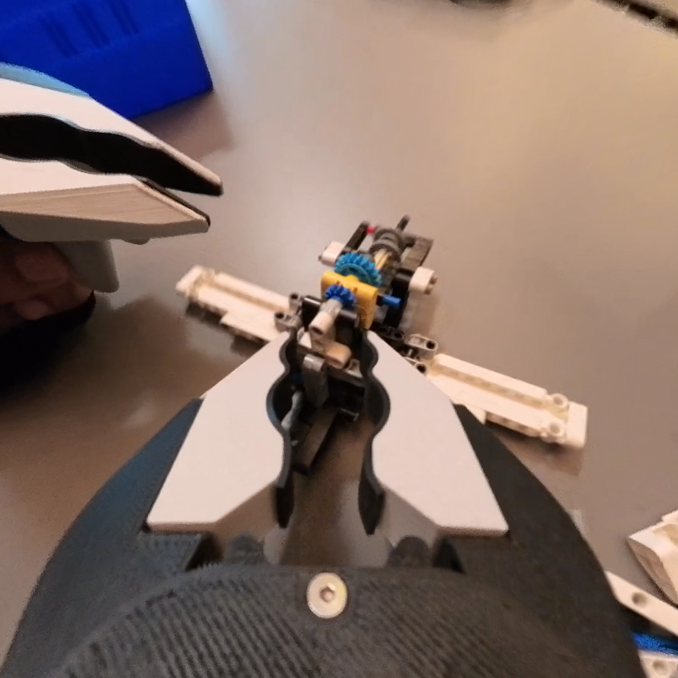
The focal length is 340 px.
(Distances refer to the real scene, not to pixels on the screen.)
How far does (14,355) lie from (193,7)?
0.390m

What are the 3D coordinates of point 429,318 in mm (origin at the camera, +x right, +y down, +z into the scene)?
(53, -11, 199)

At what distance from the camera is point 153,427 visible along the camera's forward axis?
18.9 centimetres

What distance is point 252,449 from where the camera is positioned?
0.250 ft

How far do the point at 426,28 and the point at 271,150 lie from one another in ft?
0.583

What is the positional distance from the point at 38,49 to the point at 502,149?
0.331 m

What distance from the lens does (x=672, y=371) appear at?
173mm

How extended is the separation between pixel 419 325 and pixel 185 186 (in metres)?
0.135

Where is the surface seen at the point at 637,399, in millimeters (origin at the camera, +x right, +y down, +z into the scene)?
(148, 31, 169)

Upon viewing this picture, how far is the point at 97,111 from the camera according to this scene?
13.5 cm

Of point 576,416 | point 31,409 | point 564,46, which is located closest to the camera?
point 576,416

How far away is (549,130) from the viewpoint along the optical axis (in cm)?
24.8

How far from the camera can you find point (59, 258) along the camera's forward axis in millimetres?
137

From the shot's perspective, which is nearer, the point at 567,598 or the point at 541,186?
the point at 567,598

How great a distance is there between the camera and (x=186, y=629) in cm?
4.3

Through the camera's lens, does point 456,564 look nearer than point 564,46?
Yes

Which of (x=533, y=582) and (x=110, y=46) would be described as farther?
(x=110, y=46)

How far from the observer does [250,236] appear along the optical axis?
0.240m

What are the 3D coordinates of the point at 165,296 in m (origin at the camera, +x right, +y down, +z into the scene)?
(-0.117, -0.027, 0.226)

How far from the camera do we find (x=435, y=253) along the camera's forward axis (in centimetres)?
21.7

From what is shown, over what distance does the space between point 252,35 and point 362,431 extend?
0.383 m

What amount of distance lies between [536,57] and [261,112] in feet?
0.714

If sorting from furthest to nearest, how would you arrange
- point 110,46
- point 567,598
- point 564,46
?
1. point 564,46
2. point 110,46
3. point 567,598
